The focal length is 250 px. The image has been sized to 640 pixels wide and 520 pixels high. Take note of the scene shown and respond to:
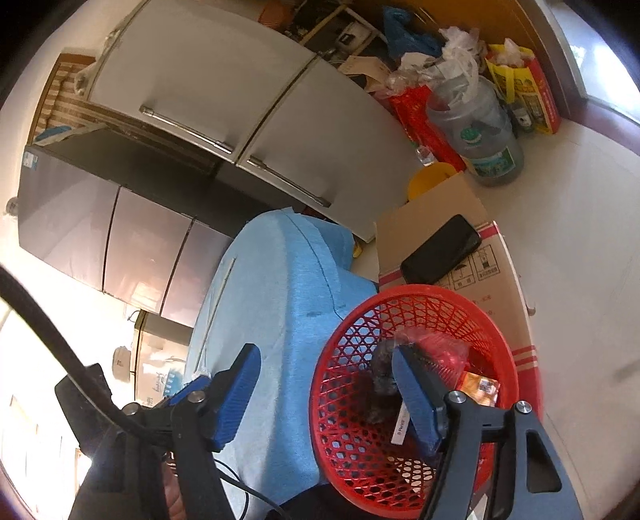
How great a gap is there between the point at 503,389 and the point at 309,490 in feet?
0.86

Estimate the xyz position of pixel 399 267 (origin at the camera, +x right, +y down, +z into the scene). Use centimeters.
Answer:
(13.7, -2.5, 43.5)

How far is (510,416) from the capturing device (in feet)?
0.19

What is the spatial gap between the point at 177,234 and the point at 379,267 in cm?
78.8

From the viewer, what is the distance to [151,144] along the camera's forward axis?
1.07 m

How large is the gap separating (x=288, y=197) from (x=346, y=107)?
0.86 m

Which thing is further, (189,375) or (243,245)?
(189,375)

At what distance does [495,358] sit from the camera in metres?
0.15

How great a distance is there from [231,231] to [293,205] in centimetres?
71.1

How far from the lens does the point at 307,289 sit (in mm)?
341

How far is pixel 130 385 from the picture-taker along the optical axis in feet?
4.48

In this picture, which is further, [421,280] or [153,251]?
[153,251]

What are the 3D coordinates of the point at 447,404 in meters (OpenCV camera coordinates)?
(0.042, 0.042, 0.069)

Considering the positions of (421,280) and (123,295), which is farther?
(123,295)

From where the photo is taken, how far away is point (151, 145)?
3.452ft

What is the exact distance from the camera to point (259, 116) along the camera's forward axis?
2.232ft

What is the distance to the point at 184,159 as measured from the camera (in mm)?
1201

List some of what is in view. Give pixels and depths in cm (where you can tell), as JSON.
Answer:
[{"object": "red basket", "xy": [492, 340], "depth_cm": 15.9}, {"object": "clear plastic tray", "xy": [436, 356]}, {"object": "black phone", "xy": [440, 250], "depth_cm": 36.5}, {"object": "dark bag", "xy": [380, 380], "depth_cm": 28.9}]
